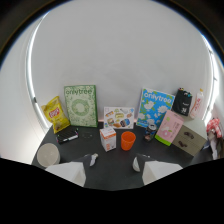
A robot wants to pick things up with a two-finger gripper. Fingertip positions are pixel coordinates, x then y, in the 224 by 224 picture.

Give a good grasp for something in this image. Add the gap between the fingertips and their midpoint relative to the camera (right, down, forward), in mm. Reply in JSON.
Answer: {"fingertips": [[99, 133], [116, 136]], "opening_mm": 90, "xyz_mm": [-20, 112, 423]}

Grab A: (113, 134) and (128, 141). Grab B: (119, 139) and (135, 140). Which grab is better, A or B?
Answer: B

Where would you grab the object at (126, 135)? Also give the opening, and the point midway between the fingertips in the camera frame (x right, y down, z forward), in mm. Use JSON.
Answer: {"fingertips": [[119, 138], [136, 141]], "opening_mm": 90, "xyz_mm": [82, 144, 434]}

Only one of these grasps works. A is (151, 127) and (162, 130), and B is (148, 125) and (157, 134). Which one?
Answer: B

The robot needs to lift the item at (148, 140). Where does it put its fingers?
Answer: [[144, 128], [156, 133]]

